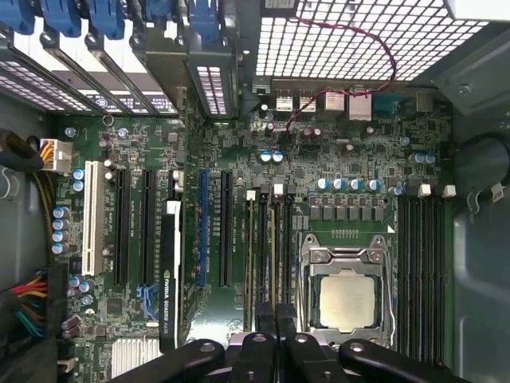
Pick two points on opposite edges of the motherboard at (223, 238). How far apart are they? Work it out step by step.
Physical size ≈ 31.2 cm
Edge pixels: (54, 248), (448, 226)
Size in pixels = √((448 − 54)² + (248 − 226)²) = 395 px
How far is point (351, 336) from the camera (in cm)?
24.6
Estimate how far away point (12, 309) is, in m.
0.20
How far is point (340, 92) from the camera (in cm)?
22.7
